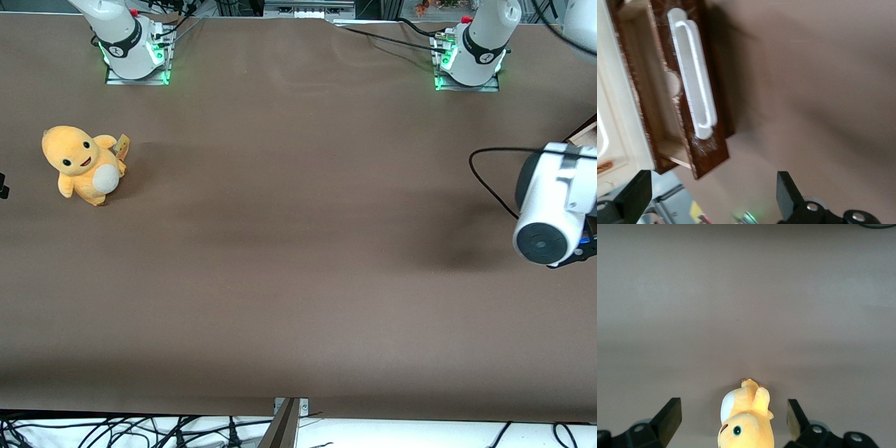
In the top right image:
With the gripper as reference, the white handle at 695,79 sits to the left.
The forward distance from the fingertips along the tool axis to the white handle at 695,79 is 0.17 meters.
